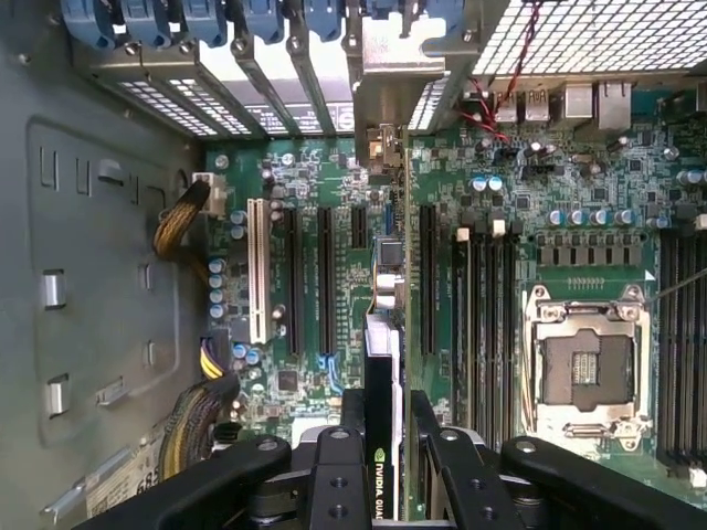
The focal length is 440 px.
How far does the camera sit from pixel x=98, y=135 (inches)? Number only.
7.0
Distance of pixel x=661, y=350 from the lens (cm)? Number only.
25.9
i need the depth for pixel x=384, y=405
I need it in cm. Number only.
14.0
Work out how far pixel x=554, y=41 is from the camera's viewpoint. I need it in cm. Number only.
18.2
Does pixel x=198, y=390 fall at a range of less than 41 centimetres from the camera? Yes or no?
yes
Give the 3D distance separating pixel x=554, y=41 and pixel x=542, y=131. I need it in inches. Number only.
3.1
